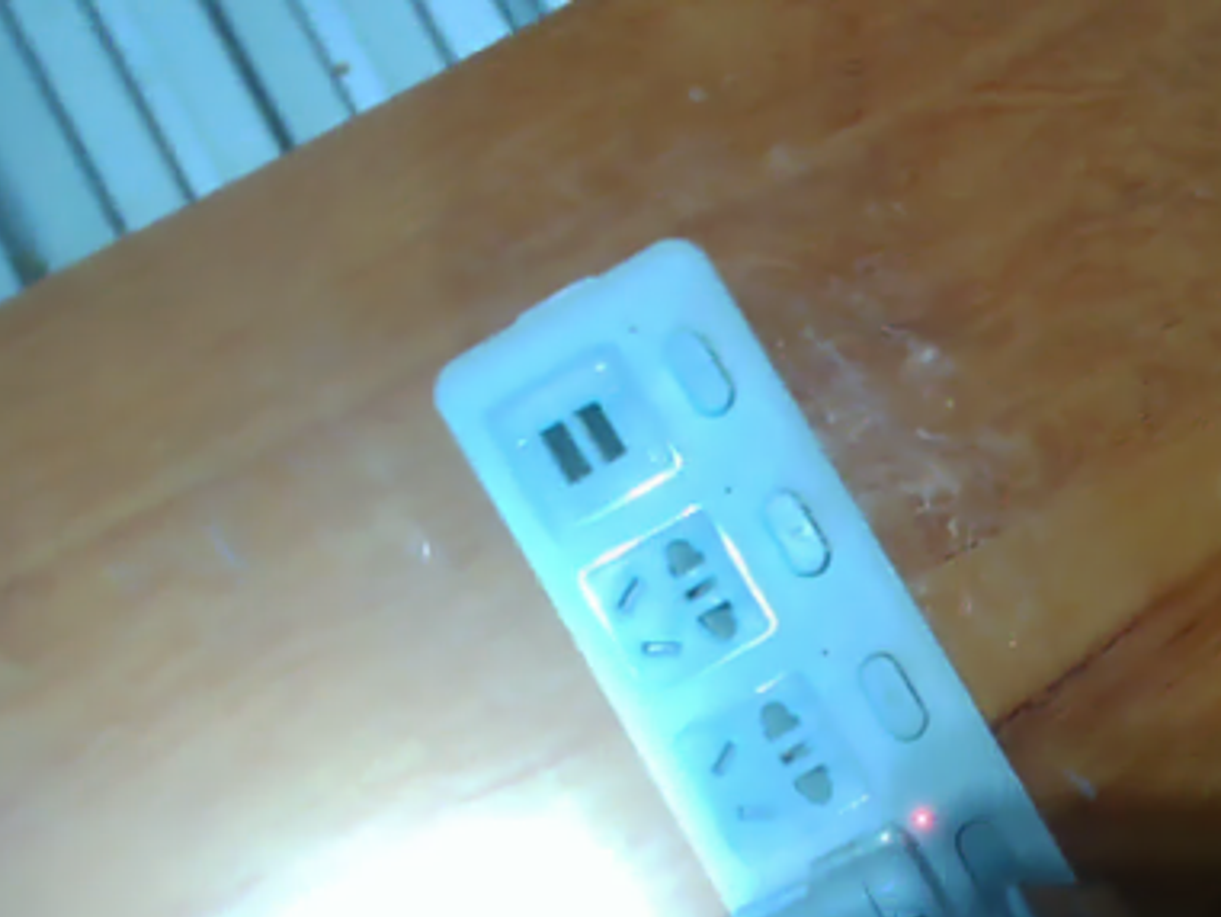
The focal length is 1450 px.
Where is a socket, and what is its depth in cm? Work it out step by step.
Pixel: (674, 594)
Opposite edges: (612, 637), (744, 564)
Size in pixels = √((744 - 612)² + (637 - 564)²) = 151 px
Physical size ≈ 3.3 cm
Distance = focal length · physical size / size in pixels = 1450 · 3.3 / 151 = 31.7 cm
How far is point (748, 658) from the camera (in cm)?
31.8
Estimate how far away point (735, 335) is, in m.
0.32
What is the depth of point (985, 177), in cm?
35.8
